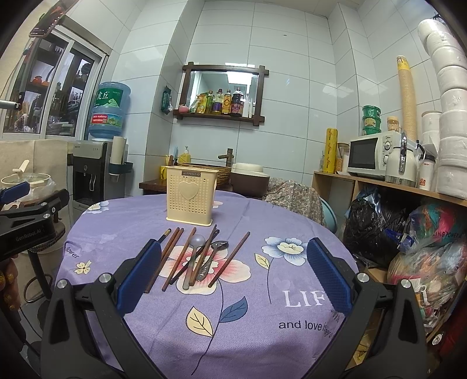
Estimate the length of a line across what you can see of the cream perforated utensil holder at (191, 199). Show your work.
True span ~ 13.6 cm
Edges: (166, 192), (214, 197)
Span in pixels = sqrt((214 - 166)**2 + (197 - 192)**2) = 48 px
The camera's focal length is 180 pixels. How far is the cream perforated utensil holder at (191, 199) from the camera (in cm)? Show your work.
Depth = focal length * true span / span in pixels = 180 * 13.6 / 48 = 51.0 cm
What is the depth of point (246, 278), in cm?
27.5
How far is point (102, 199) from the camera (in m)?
0.892
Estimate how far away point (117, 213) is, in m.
0.464
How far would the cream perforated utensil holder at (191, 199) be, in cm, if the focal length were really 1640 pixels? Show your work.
Depth = focal length * true span / span in pixels = 1640 * 13.6 / 48 = 464.7 cm
